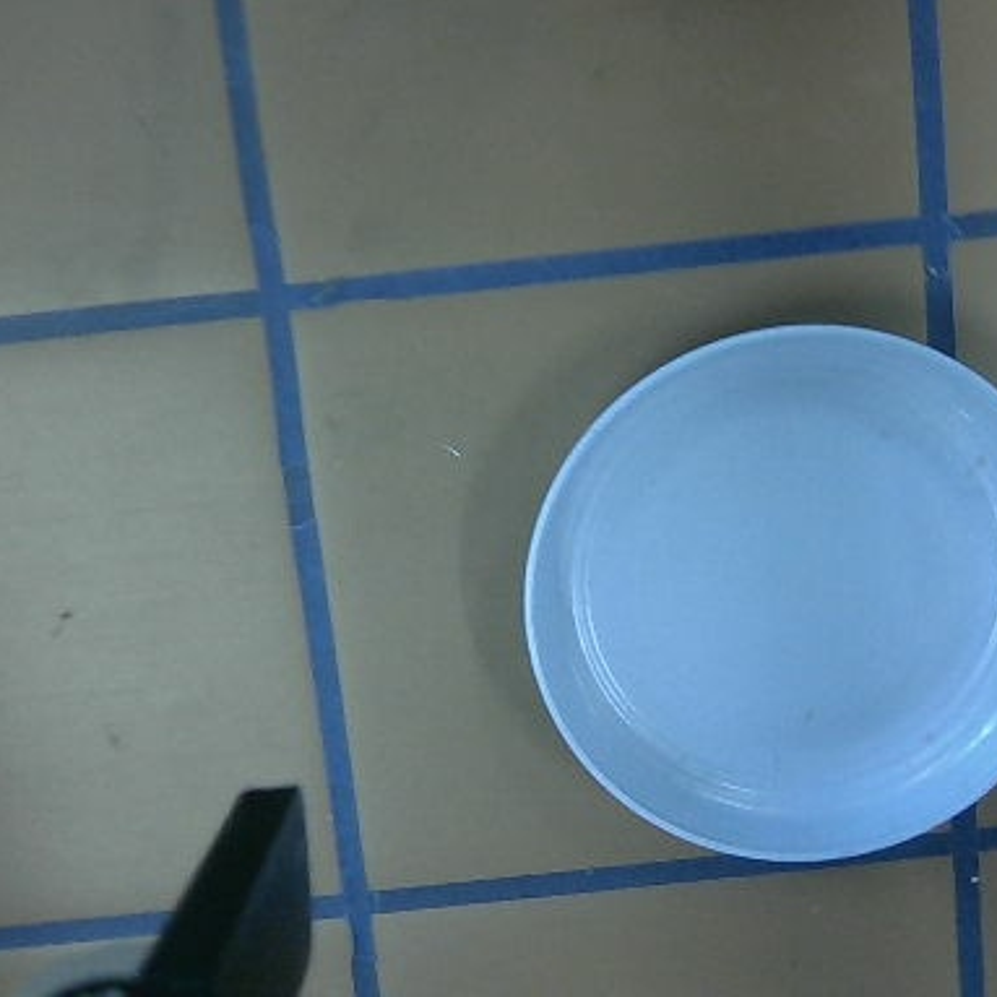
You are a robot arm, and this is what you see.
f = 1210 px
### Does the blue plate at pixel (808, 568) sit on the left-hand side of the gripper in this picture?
no

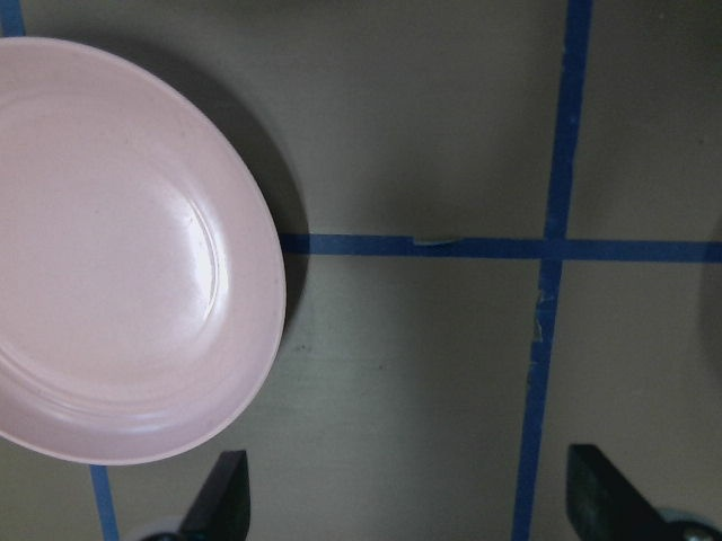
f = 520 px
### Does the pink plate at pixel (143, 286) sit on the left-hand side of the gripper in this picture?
yes

